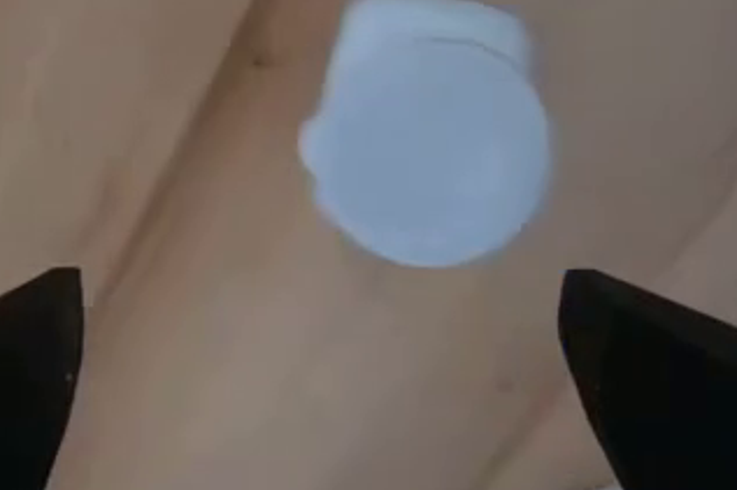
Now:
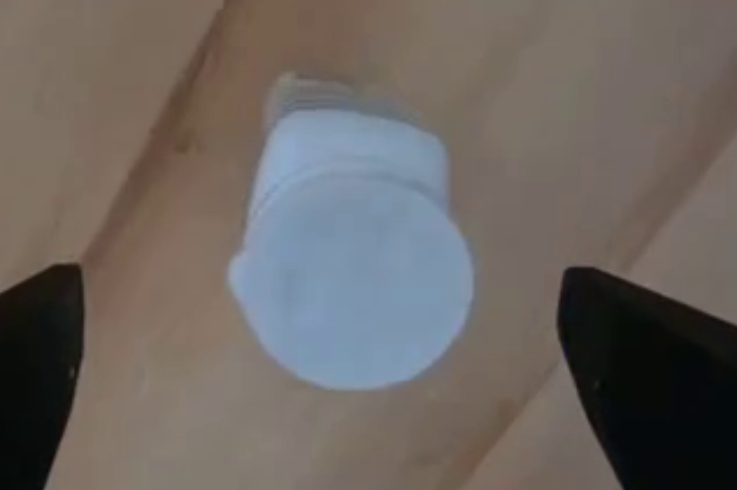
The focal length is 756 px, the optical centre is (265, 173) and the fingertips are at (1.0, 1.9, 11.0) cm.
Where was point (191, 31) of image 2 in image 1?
out of view
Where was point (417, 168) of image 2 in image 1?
[495, 42]
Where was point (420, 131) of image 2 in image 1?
[500, 15]
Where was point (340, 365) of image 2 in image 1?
[416, 237]
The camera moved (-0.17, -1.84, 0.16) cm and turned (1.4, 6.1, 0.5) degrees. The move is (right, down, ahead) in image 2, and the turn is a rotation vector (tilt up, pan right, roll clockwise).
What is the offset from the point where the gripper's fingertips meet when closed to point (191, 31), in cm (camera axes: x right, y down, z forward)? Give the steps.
In image 1: out of view, so can't triangulate
Estimated depth ~ 19.6 cm
Right of the camera = (x - centre x) * depth / focal length = (191 - 265) * 19.6 / 756 = -1.9 cm
Down from the camera = (y - centre y) * depth / focal length = (31 - 173) * 19.6 / 756 = -3.7 cm
From the fingertips = (right, down, depth) - fingertips = (-1.9, -3.7, 19.6) - (1.0, 1.9, 11.0) = (-2.9, -5.6, 8.6) cm
Would closing now pinch that exact spot? no
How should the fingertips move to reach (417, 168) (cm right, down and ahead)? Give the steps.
In image 1: (495, 42)
Lens distortion: small
With the camera's turn undone = (495, 42) rotated by (-1.4, -6.1, -0.5) degrees = (408, 63)
Shift in y = 63 - 168 = -105 px
Pixels from centre = 63 - 173 = -110 px
Depth = (focal length * move down - pixels from centre * move ahead) / shift = (756 * (-1.84) - (-110) * 0.16) / (-105) = (-1391.04 - (-17.6)) / (-105) = -1373.44 / (-105) = 13.1 cm
Right of the camera = (x - centre x) * depth / focal length = (417 - 265) * 13.1 / 756 = 2.6 cm
Down from the camera = (y - centre y) * depth / focal length = (168 - 173) * 13.1 / 756 = -0.1 cm
From the fingertips = (right, down, depth) - fingertips = (2.6, -0.1, 13.1) - (1.0, 1.9, 11.0) = (1.6, -2.0, 2.1) cm
Would closing now pinch that exact spot? no
